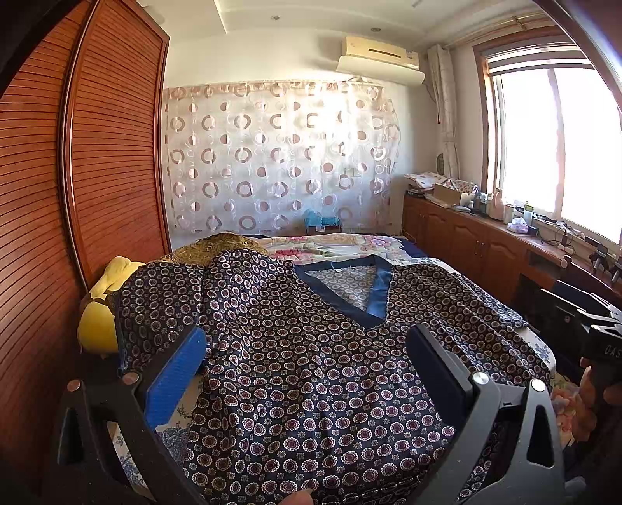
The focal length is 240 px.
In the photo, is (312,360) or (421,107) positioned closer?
(312,360)

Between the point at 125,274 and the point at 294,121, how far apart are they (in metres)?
1.796

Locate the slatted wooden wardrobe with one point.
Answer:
(109, 155)

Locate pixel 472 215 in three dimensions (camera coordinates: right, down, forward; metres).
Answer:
(1.206, -0.324, 1.397)

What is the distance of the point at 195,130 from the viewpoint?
1702mm

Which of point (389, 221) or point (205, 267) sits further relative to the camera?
point (389, 221)

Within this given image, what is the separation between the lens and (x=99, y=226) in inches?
22.63

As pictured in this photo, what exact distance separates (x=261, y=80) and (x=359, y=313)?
83.69 inches

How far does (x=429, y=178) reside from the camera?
6.100 ft

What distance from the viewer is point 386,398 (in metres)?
0.220

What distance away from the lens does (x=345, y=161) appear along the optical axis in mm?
1979

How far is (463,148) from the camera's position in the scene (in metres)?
1.608

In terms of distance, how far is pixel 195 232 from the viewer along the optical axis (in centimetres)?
203.2

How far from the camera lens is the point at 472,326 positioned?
307 mm

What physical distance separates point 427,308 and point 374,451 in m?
0.273

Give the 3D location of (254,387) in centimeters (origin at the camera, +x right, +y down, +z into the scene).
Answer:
(-5.5, 13.8, 23.3)

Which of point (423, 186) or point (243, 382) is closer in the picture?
point (243, 382)

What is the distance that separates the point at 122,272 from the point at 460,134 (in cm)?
246.8

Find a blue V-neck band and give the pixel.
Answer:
[379, 288]

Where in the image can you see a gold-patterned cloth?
(218, 245)
